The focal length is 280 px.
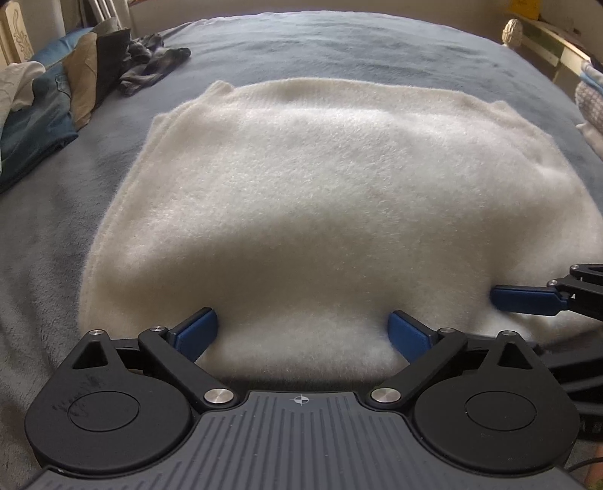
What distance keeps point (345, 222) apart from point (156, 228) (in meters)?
0.113

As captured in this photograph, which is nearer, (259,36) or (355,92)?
(355,92)

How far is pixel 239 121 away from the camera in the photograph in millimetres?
217

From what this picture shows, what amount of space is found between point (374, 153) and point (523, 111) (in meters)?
0.372

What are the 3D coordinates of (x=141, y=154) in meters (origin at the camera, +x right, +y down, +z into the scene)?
(-0.126, -0.073, 0.186)

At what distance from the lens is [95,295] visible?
130mm

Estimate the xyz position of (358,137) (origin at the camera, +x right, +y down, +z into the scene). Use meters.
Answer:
(0.041, -0.081, 0.194)

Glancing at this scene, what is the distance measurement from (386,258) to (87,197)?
0.276 meters

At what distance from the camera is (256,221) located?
154mm

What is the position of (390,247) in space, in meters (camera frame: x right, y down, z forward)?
(0.050, -0.001, 0.155)

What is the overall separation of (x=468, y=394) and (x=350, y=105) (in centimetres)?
25.3

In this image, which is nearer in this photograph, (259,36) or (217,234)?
(217,234)

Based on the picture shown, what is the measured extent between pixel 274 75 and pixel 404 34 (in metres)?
0.411

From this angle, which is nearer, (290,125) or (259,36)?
(290,125)

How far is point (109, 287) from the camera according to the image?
0.445ft

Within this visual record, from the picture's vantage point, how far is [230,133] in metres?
0.208

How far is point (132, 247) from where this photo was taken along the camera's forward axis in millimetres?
148

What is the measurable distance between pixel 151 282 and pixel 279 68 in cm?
34.5

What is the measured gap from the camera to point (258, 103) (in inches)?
9.66

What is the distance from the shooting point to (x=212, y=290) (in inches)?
5.72

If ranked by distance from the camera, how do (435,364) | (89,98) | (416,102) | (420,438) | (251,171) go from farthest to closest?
(89,98) > (416,102) > (251,171) > (435,364) > (420,438)

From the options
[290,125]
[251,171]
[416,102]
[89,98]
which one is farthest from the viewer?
[89,98]

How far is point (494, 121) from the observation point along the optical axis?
9.48 inches
